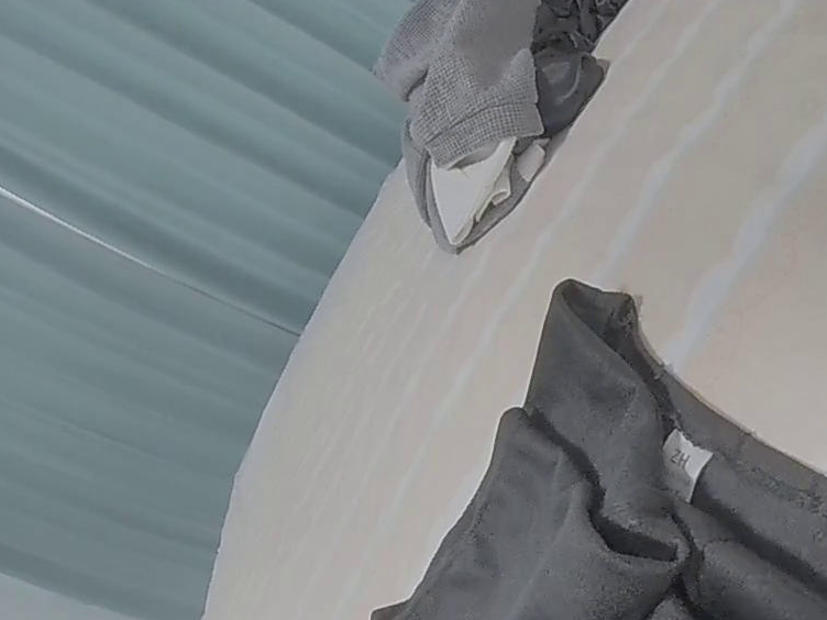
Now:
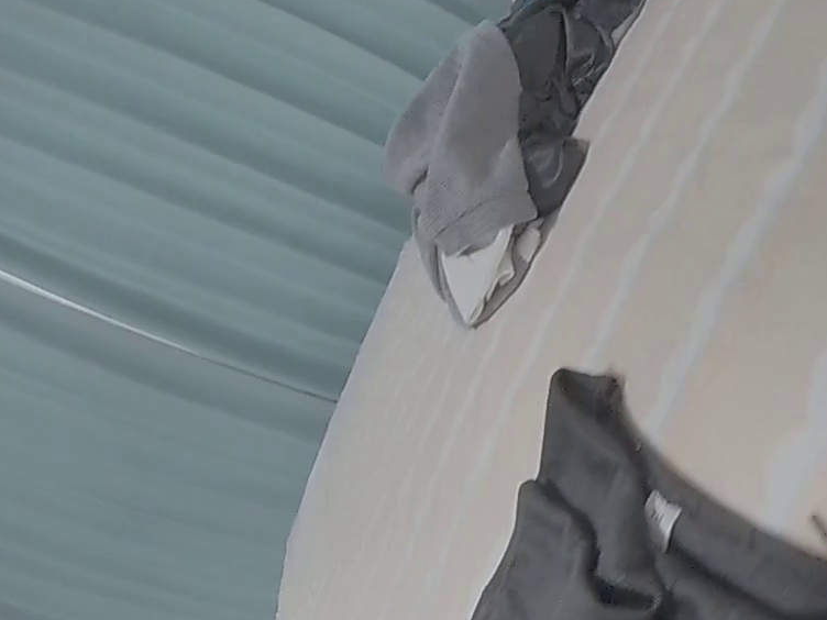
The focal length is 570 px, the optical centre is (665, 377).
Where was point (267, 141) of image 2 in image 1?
[258, 57]
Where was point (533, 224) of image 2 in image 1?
[538, 142]
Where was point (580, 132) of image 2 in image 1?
[599, 52]
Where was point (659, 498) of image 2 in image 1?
[683, 437]
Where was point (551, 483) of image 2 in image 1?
[540, 414]
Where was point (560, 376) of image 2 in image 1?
[565, 287]
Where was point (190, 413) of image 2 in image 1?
[150, 335]
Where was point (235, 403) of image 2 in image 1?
[197, 329]
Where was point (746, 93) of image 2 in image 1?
[810, 6]
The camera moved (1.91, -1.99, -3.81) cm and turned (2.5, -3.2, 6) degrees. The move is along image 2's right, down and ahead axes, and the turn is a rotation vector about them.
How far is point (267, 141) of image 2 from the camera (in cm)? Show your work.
In image 1: (258, 57)
Lens distortion: too large to triangulate
Depth ≈ 126.6 cm
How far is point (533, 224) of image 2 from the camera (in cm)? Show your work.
In image 1: (538, 142)
Lens distortion: too large to triangulate
Depth ≈ 41.7 cm
